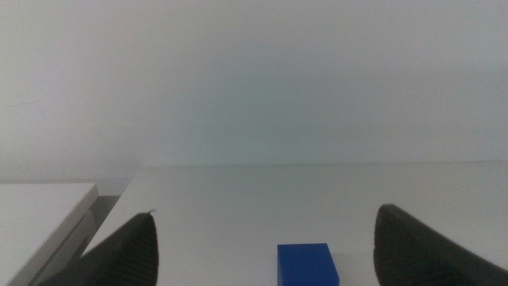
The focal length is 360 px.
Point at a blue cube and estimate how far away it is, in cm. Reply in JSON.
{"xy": [307, 264], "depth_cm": 33.6}
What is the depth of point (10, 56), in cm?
58.3
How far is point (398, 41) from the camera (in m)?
0.573
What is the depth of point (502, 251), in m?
0.426
